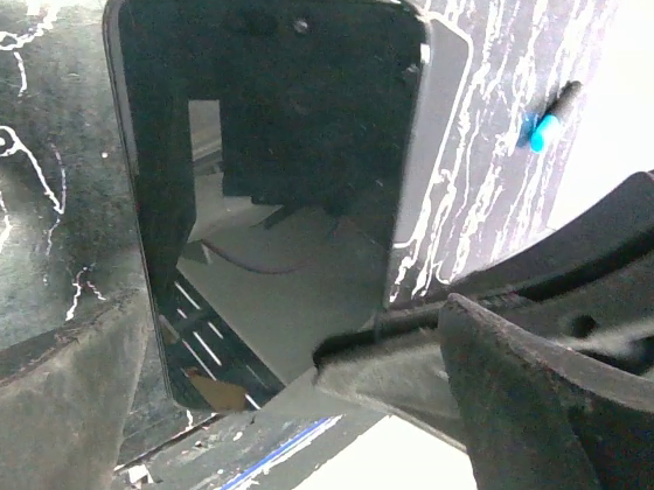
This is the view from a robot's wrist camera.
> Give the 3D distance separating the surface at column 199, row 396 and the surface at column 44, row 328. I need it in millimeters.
Around 69 mm.
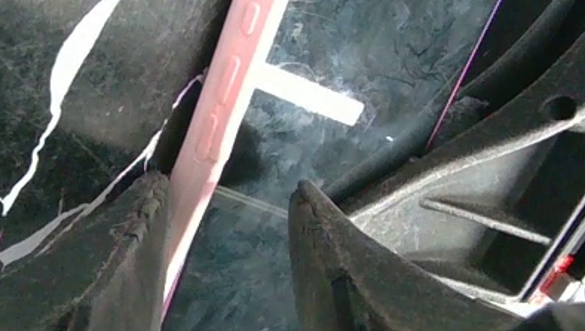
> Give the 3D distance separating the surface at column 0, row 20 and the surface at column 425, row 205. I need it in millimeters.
Around 133 mm.
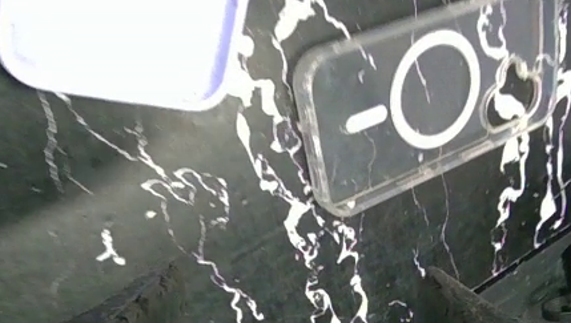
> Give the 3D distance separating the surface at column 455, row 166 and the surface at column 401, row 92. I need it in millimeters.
Around 60 mm.
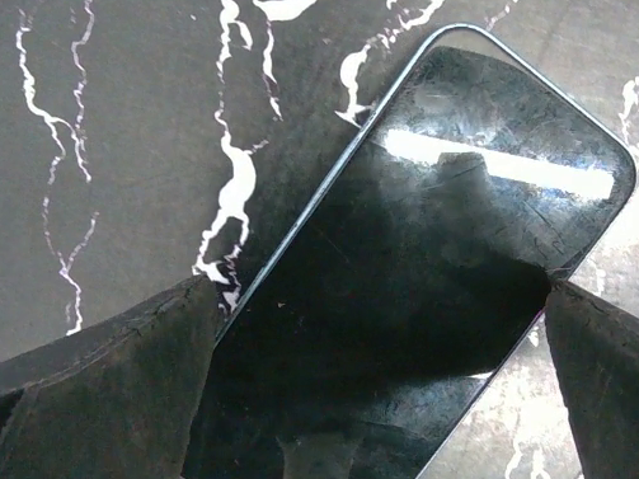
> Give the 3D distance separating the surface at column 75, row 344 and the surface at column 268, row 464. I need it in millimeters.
Around 80 mm.
